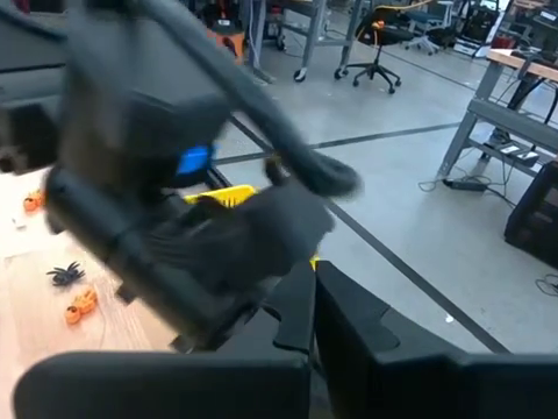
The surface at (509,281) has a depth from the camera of 72 in.
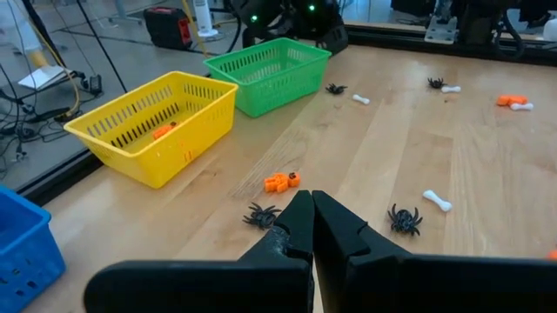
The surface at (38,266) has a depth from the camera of 8 in.
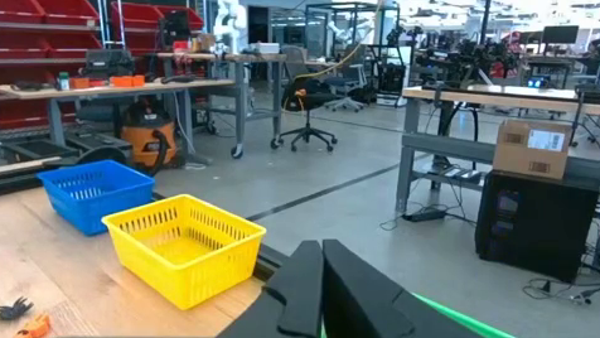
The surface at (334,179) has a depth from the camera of 111 in.
